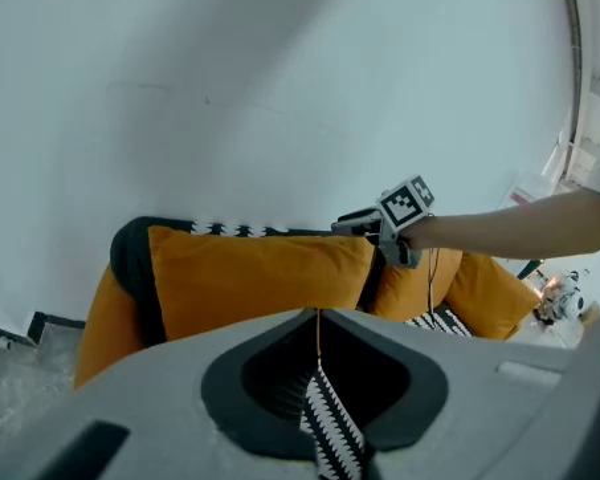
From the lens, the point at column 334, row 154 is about 460 millimetres away.
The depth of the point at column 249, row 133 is 370 millimetres.
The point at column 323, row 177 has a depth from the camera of 495 millimetres.
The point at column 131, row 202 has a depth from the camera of 371 millimetres.
